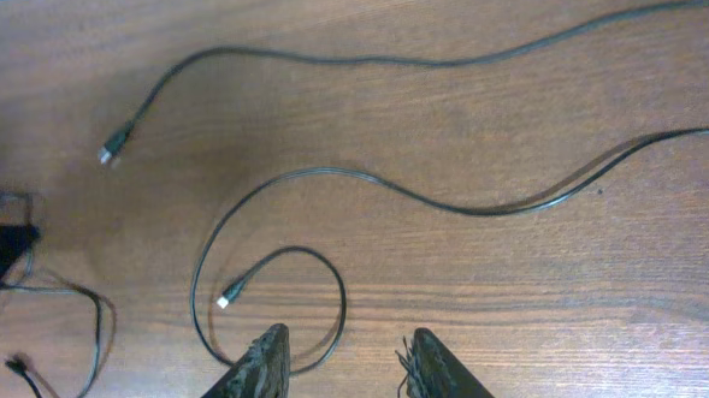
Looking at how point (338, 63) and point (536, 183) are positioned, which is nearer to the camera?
point (536, 183)

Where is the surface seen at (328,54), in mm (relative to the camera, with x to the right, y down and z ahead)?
(-24, -131, 355)

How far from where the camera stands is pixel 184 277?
351mm

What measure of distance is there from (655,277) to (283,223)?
273mm

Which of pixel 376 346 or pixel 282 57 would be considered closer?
pixel 376 346

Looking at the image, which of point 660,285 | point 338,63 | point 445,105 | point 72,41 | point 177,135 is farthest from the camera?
point 72,41

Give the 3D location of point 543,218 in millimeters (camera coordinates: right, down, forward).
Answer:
(136, 14, 281)

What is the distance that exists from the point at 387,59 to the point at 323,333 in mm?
234

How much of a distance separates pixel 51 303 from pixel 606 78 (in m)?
0.536

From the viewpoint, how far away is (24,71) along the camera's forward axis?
18.29 inches

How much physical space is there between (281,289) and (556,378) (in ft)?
0.694

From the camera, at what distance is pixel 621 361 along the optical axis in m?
0.252

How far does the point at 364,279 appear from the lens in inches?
12.06

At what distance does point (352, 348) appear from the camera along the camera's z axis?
0.299 meters

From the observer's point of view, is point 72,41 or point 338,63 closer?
point 338,63

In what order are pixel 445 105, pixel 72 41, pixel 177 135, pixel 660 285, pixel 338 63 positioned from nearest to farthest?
pixel 660 285 < pixel 445 105 < pixel 338 63 < pixel 177 135 < pixel 72 41

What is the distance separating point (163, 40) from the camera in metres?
0.413

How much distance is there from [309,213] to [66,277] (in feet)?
0.875

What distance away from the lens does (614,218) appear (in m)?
0.269

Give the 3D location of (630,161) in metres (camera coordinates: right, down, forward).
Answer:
(0.193, -0.026, 0.273)

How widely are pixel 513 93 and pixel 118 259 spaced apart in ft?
1.264

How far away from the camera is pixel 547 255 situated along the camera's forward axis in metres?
0.275

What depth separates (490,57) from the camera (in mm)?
314
